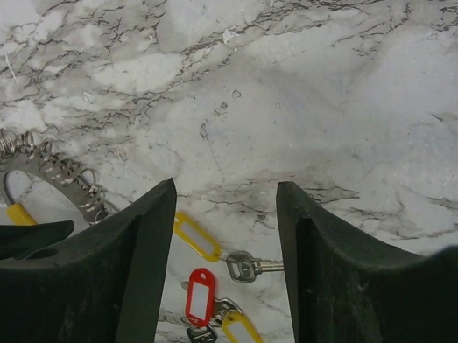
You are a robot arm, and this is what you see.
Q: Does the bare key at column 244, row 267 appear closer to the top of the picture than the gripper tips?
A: no
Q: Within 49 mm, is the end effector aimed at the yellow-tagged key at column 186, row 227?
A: no
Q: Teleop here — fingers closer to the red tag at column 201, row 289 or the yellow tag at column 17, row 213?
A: red tag
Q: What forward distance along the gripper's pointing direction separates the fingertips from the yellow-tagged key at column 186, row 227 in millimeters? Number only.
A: 32
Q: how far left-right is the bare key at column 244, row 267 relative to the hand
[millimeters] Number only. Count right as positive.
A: +9
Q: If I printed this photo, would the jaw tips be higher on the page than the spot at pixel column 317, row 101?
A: no
